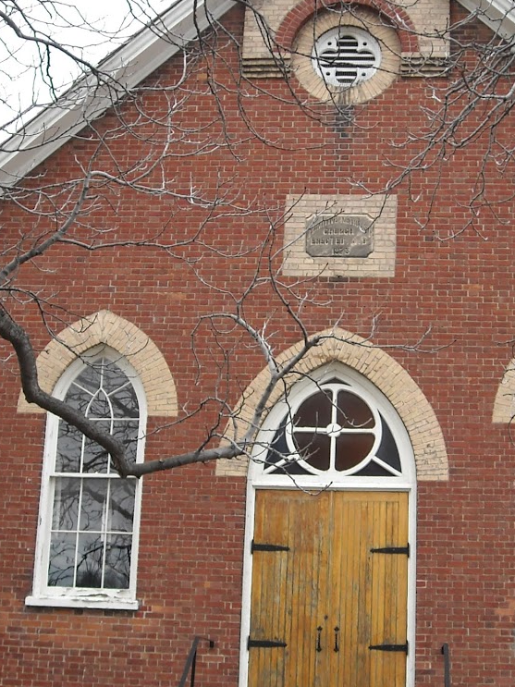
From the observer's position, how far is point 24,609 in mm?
12580

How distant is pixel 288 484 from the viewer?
12581 mm

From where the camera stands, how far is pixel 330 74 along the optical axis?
1319 centimetres

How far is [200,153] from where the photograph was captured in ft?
41.0

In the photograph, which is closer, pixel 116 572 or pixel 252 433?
pixel 252 433

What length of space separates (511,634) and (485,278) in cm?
337

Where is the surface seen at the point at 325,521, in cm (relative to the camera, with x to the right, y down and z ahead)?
(66, 171, 1248)

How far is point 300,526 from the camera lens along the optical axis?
491 inches

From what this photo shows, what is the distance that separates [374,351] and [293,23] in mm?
3576

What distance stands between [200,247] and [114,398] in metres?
1.73

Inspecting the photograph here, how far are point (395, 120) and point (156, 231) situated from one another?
269 centimetres

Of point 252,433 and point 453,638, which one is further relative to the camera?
point 453,638

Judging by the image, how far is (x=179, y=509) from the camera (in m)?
12.5

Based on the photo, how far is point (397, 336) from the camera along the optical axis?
12.6 metres

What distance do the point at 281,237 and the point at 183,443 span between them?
2259mm

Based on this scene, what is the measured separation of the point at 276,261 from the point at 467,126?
238cm

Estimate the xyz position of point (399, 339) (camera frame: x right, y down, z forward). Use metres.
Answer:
(1.39, -0.04, 12.58)

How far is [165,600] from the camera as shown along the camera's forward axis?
12372 millimetres

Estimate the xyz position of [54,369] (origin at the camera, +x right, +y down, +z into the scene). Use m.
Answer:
(-2.02, 0.25, 13.01)

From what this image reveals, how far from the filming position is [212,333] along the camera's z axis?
12.8 m

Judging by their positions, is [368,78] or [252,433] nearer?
[252,433]
